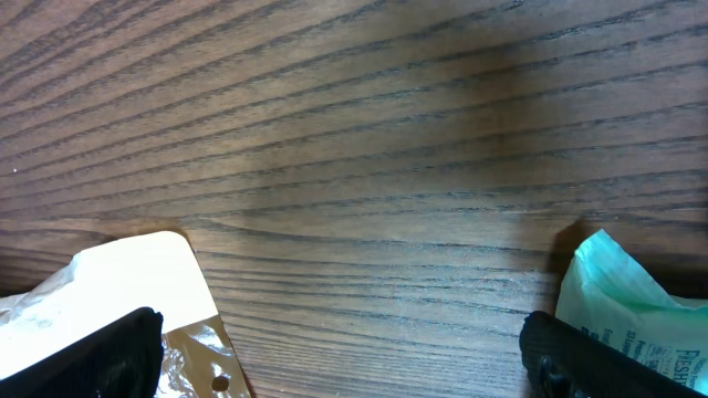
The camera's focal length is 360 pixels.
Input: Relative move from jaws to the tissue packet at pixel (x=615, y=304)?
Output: 2.6 inches right, then 0.4 inches up, then 0.1 inches back
